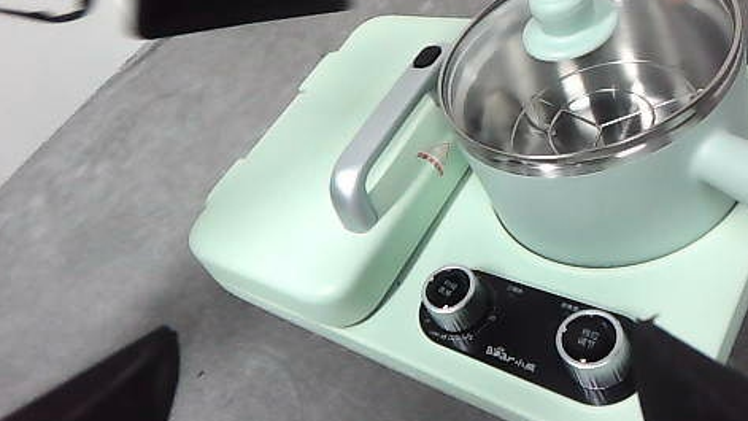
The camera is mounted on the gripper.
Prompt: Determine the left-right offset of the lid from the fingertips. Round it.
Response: Right by 9 centimetres

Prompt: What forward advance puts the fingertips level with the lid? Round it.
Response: 26 centimetres

